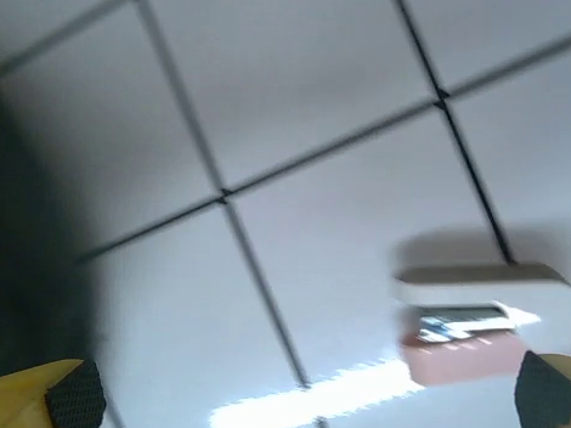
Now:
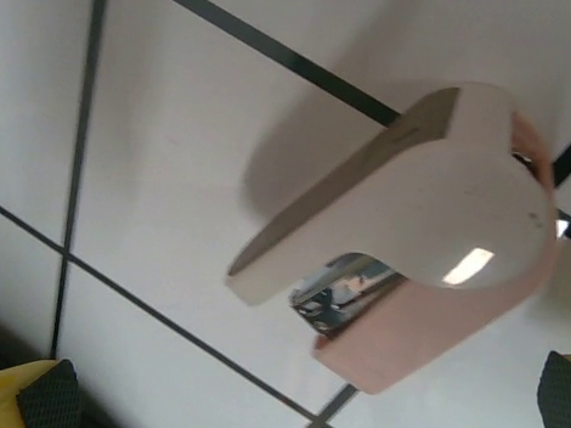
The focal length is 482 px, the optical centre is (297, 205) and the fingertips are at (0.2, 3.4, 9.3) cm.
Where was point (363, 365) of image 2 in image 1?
[436, 367]
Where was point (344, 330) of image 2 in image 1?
[443, 344]
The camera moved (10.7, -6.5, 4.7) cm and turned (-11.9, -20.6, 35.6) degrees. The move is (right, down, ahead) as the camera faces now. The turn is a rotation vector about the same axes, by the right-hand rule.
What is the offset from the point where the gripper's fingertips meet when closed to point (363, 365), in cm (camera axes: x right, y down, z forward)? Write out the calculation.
Match in image 1: (436, 367)
Lens distortion: small
With the camera's turn undone = (436, 367) rotated by (11.9, 20.6, -35.6) degrees = (693, 100)
Shift in x = 693 - 363 = 330 px
Pixels from centre = 693 - 297 = 396 px
Depth = (focal length * move right - pixels from centre * move ahead) / shift = (482 * 10.7 - 396 * 4.7) / 330 = (5157.4 - 1861.2) / 330 = 3296.2 / 330 = 10.0 cm
Right of the camera = (x - centre x) * depth / focal length = (363 - 297) * 10.0 / 482 = 1.4 cm
Down from the camera = (y - centre y) * depth / focal length = (365 - 205) * 10.0 / 482 = 3.3 cm
From the fingertips = (right, down, depth) - fingertips = (1.4, 3.3, 10.0) - (0.2, 3.4, 9.3) = (1.2, -0.1, 0.7) cm
Between the fingers? maybe
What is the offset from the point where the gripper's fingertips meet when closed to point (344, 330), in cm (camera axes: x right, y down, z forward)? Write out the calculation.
Match in image 1: (443, 344)
Lens distortion: small
With the camera's turn undone = (443, 344) rotated by (11.9, 20.6, -35.6) degrees = (687, 72)
Shift in x = 687 - 344 = 343 px
Pixels from centre = 687 - 297 = 390 px
Depth = (focal length * move right - pixels from centre * move ahead) / shift = (482 * 10.7 - 390 * 4.7) / 343 = (5157.4 - 1833) / 343 = 3324.4 / 343 = 9.7 cm
Right of the camera = (x - centre x) * depth / focal length = (344 - 297) * 9.7 / 482 = 0.9 cm
Down from the camera = (y - centre y) * depth / focal length = (330 - 205) * 9.7 / 482 = 2.5 cm
From the fingertips = (right, down, depth) - fingertips = (0.9, 2.5, 9.7) - (0.2, 3.4, 9.3) = (0.7, -0.9, 0.4) cm
Between the fingers? maybe
